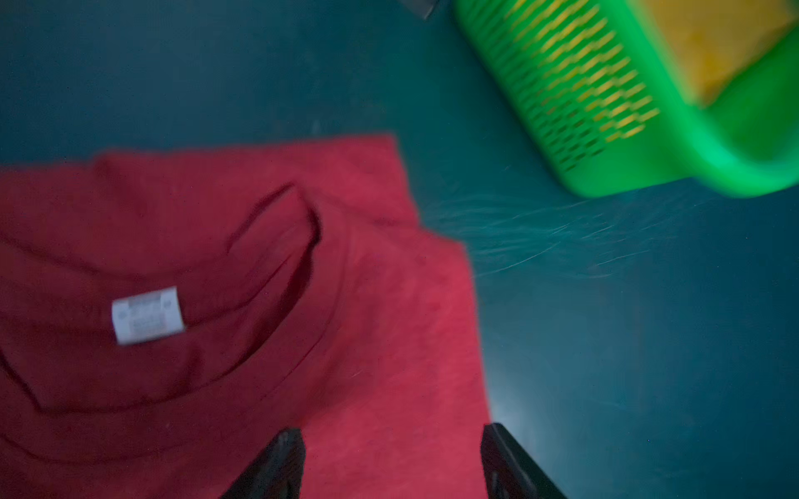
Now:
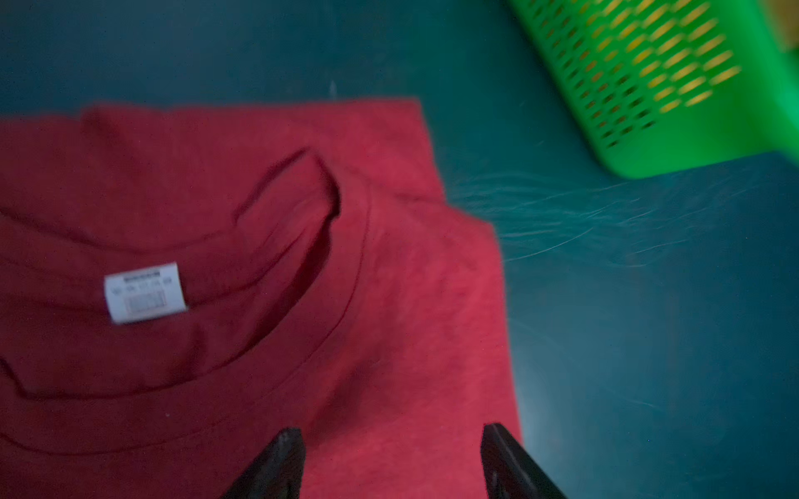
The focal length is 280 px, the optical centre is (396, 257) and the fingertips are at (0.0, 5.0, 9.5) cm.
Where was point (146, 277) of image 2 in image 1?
[148, 301]
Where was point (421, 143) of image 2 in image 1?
[396, 173]
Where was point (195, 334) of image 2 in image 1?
[192, 352]
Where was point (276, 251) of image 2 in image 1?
[265, 275]
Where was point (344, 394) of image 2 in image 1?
[328, 402]
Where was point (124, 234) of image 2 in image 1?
[129, 263]
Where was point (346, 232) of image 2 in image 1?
[327, 256]
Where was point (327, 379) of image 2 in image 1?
[311, 389]
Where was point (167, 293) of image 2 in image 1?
[167, 315]
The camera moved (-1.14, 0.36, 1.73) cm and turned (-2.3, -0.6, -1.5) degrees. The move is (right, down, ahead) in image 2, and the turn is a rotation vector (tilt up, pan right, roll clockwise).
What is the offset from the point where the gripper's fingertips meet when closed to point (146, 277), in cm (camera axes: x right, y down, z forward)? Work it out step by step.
Match in image 1: (148, 301)
Lens distortion: small
With the camera's turn undone = (148, 301) rotated by (2.3, 0.6, 1.5) degrees = (153, 283)
Parallax in x = 153 - 146 = 7 px, too small to triangulate
Depth ~ 11.9 cm
Right of the camera = (x - centre x) * depth / focal length = (146 - 396) * 11.9 / 280 = -10.6 cm
Down from the camera = (y - centre y) * depth / focal length = (277 - 257) * 11.9 / 280 = 0.8 cm
From the fingertips = (right, down, depth) - fingertips = (-10.6, 0.8, 11.9) - (0.0, 5.0, 9.5) = (-10.6, -4.2, 2.4) cm
Would closing now pinch that exact spot? no
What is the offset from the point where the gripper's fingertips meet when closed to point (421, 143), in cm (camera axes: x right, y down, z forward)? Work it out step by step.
Match in image 1: (396, 173)
Lens distortion: small
With the camera's turn undone = (396, 173) rotated by (2.3, 0.6, 1.5) degrees = (401, 161)
Parallax in x = 401 - 421 = -20 px
Pixels from centre = 401 - 396 = 5 px
Depth = (focal length * move right - pixels from centre * move ahead) / parallax = (280 * (-1.14) - 5 * 1.73) / (-20) = (-319.2 - 8.65) / (-20) = -327.85 / (-20) = 16.4 cm
Right of the camera ~ 1.5 cm
Down from the camera ~ -6.3 cm
From the fingertips = (right, down, depth) - fingertips = (1.5, -6.3, 16.4) - (0.0, 5.0, 9.5) = (1.5, -11.3, 6.9) cm
Would closing now pinch that exact spot? no
